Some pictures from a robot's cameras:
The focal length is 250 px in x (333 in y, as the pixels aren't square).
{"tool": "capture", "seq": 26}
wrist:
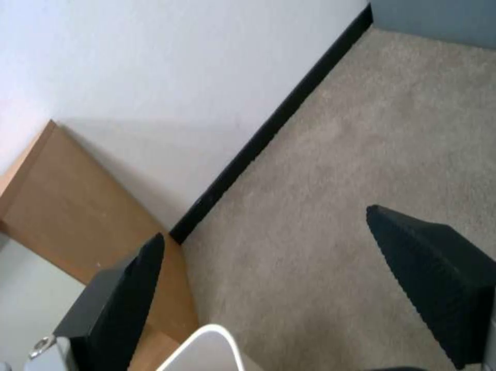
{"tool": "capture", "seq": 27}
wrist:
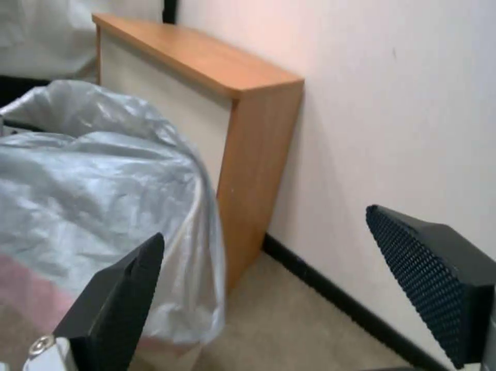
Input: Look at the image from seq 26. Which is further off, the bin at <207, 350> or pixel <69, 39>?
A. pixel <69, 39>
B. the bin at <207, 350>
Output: A
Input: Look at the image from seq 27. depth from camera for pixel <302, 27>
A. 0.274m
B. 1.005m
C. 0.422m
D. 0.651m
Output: D
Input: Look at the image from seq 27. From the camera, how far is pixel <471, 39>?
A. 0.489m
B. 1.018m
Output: A
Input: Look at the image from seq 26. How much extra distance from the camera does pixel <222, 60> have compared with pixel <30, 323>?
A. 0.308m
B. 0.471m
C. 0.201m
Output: A
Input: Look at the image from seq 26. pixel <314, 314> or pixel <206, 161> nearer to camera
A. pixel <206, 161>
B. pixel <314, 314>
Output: B
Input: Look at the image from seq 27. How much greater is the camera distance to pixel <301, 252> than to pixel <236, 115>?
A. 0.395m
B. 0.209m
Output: A
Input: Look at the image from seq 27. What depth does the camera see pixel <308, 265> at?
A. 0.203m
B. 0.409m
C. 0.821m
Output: C
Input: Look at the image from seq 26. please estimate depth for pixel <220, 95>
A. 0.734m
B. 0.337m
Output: A
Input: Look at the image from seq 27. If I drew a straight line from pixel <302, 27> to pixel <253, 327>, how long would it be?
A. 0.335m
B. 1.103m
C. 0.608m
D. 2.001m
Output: C
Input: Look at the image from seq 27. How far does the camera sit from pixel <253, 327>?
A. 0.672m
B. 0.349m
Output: A
